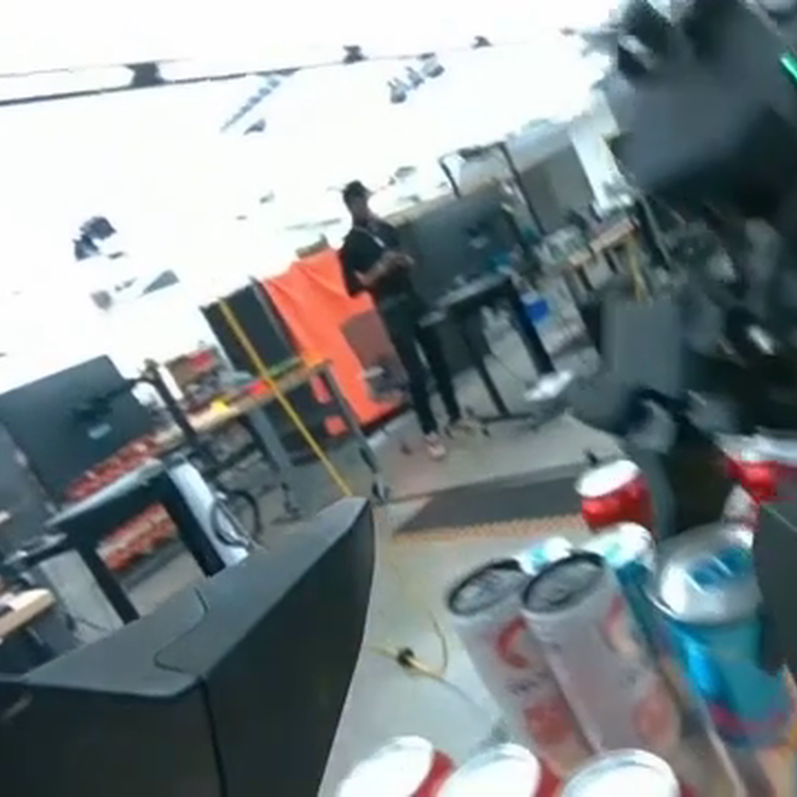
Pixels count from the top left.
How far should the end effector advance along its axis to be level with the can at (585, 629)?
about 0.223 m
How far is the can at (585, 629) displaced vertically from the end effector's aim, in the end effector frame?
down 0.189 m
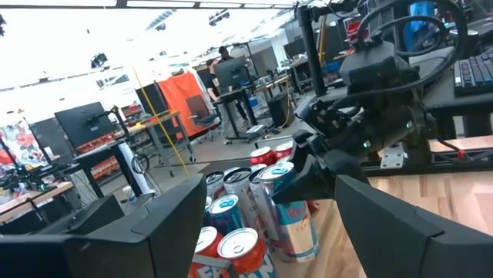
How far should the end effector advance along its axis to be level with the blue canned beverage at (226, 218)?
about 0.221 m
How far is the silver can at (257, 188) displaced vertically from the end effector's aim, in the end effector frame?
down 0.146 m
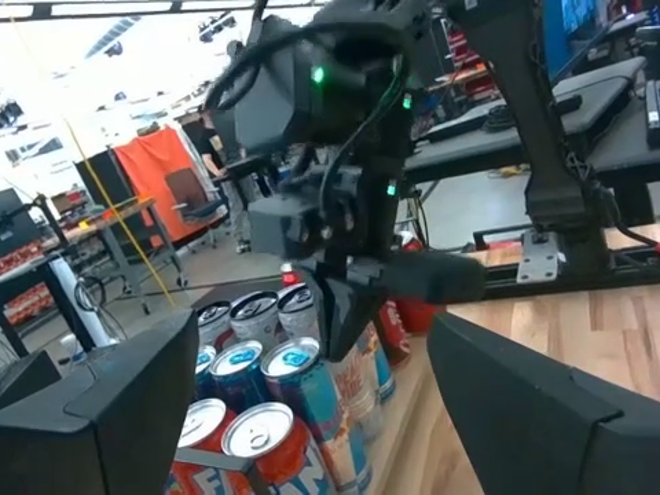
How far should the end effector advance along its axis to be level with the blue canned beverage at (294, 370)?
about 0.196 m
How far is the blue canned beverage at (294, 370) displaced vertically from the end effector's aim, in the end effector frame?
down 0.149 m
